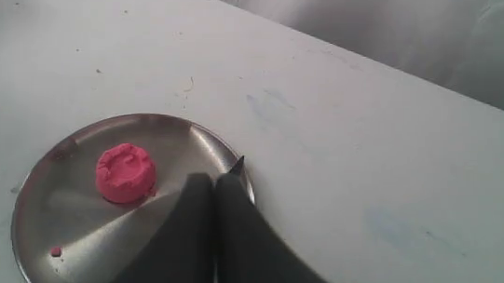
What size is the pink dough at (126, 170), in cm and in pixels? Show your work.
True size ~ 6.8 cm
Edge pixels: (126, 143), (126, 202)
Apparent size = 202 - 143 = 59 px
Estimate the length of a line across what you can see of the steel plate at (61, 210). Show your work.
True size ~ 25.1 cm
Edge pixels: (21, 270), (182, 119)
Apparent size = sqrt((182 - 21)**2 + (270 - 119)**2) = 221 px
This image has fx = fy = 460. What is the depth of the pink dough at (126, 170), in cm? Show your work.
Depth = focal length * true size / apparent size = 460 * 6.8 / 59 = 53.0 cm
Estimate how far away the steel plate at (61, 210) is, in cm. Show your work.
Depth = focal length * true size / apparent size = 460 * 25.1 / 221 = 52.2 cm
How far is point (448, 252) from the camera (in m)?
0.495
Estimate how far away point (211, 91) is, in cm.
66.4
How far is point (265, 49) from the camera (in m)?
0.743
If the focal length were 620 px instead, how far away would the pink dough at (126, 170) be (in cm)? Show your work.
Depth = focal length * true size / apparent size = 620 * 6.8 / 59 = 71.5 cm
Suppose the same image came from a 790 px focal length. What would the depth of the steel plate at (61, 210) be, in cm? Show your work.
Depth = focal length * true size / apparent size = 790 * 25.1 / 221 = 89.7 cm
